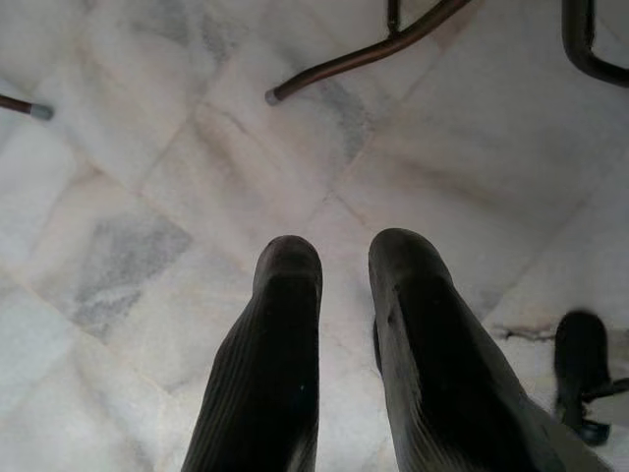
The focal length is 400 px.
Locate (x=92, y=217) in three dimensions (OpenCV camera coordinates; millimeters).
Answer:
(-405, -31, 717)

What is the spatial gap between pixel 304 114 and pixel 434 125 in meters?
0.226

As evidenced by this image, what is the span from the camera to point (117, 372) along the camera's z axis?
2.281 ft

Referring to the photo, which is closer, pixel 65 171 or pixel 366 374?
pixel 366 374

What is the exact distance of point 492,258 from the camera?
649mm

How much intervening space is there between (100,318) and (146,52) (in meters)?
0.498

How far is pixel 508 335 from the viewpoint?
63.3cm

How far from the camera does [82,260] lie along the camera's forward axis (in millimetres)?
714

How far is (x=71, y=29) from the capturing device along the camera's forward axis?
79.5 cm

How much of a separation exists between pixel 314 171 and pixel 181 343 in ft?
1.234

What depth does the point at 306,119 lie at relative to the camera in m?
0.700

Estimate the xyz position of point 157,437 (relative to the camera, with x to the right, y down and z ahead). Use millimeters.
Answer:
(-274, 348, 681)

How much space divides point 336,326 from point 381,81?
16.81 inches

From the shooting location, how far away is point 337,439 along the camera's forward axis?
0.646 meters

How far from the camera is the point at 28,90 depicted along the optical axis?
2.555 feet

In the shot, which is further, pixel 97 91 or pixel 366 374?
pixel 97 91

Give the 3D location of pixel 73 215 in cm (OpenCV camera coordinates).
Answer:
(-44.4, -3.5, 72.2)

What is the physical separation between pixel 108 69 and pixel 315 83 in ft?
1.328

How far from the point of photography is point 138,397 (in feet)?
2.259

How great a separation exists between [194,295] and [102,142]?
1.113 feet
